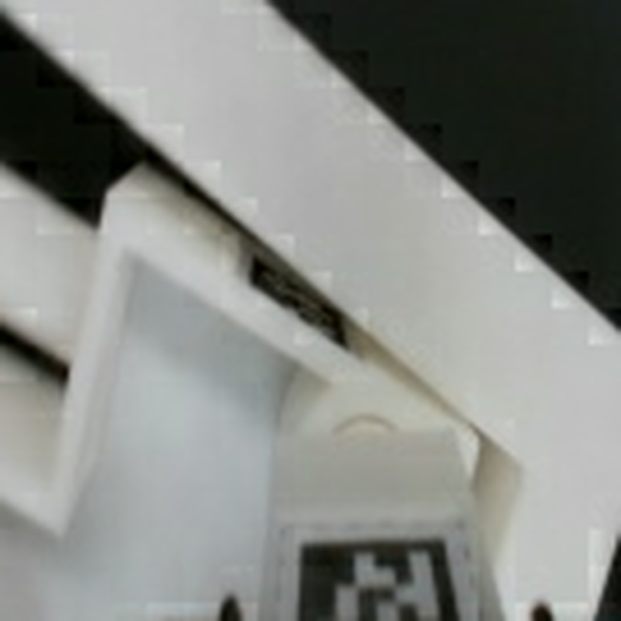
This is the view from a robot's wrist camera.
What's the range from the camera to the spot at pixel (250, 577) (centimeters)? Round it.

16 cm.

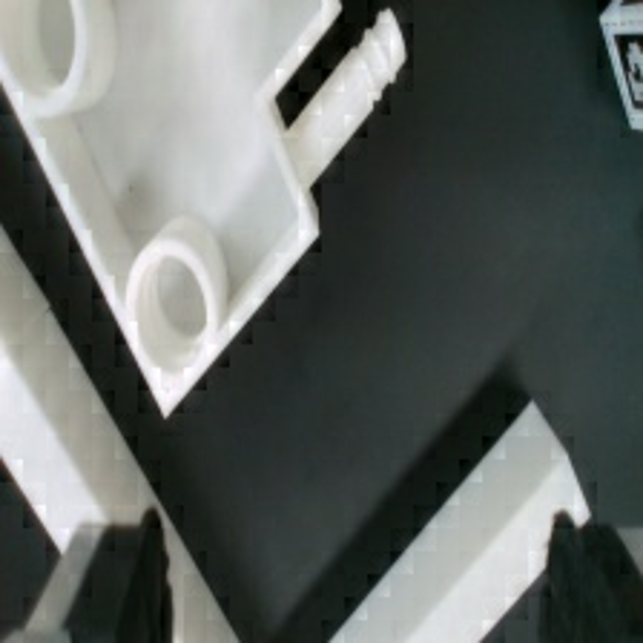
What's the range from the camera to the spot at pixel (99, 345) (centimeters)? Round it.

20 cm.

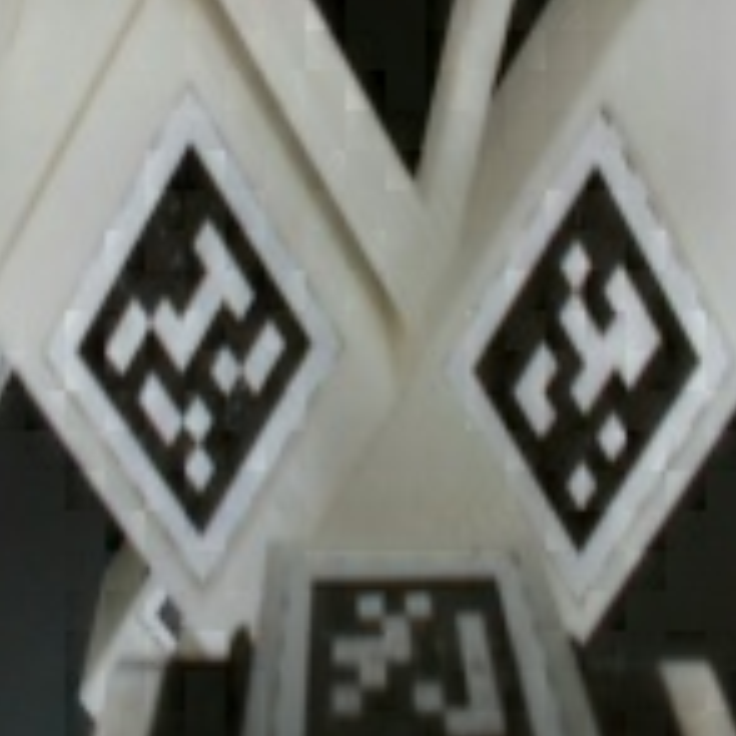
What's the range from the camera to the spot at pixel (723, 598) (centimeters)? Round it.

22 cm.

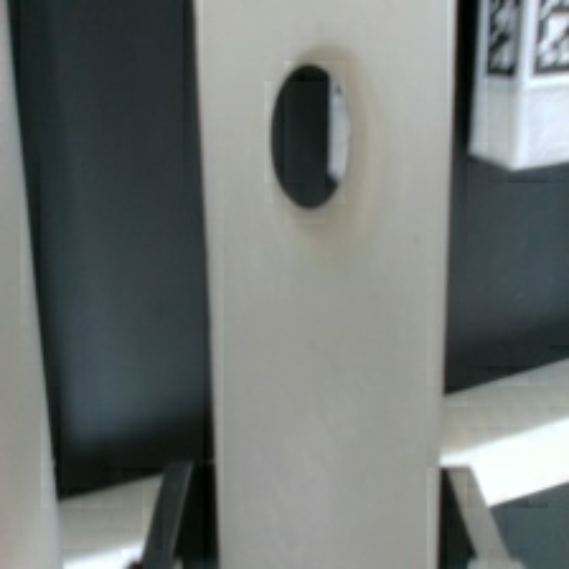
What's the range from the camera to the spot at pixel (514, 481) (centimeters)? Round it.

19 cm.

